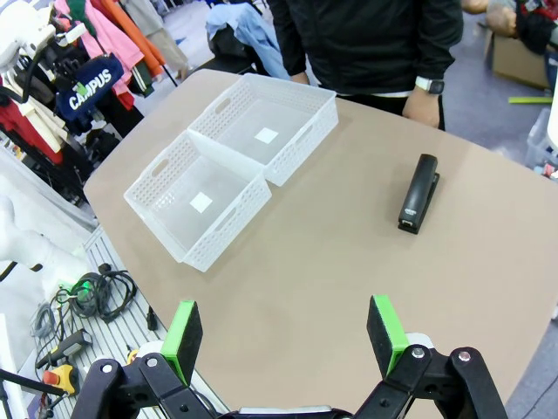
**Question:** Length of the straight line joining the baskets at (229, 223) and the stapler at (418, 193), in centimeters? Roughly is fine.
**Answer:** About 31 cm

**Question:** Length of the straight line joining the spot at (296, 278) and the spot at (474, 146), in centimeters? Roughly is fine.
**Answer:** About 39 cm

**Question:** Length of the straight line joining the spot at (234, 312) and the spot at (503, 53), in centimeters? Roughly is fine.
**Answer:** About 217 cm

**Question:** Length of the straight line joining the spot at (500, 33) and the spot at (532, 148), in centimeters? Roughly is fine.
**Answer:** About 80 cm

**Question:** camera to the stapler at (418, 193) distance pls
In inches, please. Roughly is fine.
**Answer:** About 17 in

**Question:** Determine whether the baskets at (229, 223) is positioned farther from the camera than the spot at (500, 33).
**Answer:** Nope

